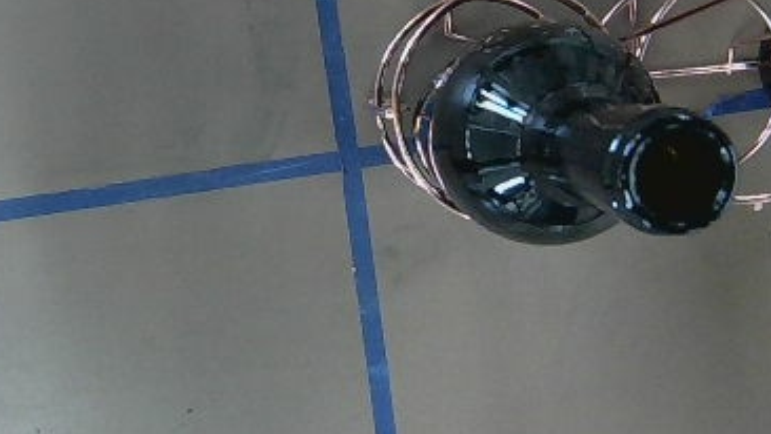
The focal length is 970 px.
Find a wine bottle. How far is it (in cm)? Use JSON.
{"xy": [548, 137], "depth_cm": 27.0}
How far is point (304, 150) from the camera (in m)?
0.46
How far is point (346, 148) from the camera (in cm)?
45.9
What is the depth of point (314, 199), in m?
0.46
